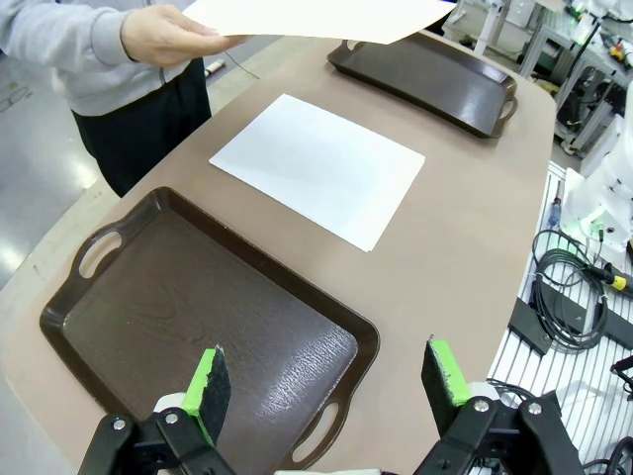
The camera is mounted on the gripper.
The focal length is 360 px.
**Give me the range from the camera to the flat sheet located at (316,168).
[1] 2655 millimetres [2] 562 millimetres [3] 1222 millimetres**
[2]

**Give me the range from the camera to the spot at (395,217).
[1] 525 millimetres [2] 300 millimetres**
[1]

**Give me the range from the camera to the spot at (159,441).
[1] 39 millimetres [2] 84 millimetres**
[2]

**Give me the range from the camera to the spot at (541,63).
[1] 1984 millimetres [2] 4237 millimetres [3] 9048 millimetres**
[1]

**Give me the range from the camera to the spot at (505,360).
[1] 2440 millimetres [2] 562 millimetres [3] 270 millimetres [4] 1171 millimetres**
[2]

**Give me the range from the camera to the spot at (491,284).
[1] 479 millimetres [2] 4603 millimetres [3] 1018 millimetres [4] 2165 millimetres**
[1]

